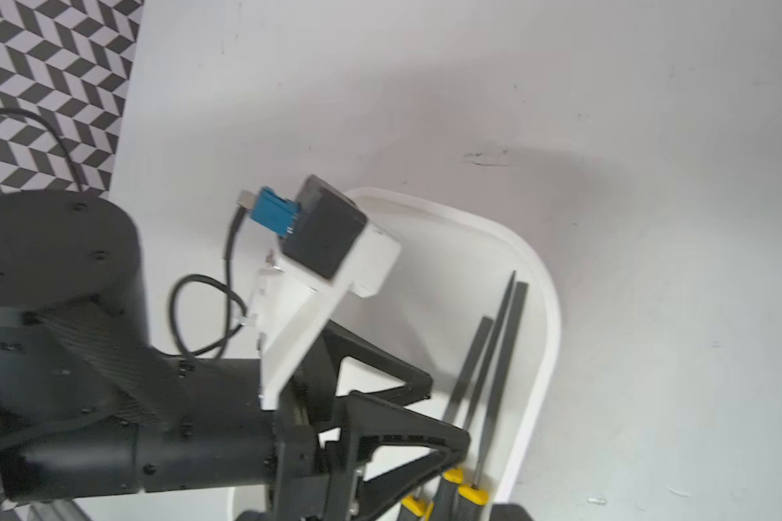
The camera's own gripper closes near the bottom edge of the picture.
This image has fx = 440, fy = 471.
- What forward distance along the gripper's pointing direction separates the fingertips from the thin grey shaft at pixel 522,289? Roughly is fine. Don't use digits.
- Sixteen centimetres.
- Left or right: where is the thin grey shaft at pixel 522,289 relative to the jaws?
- Right.
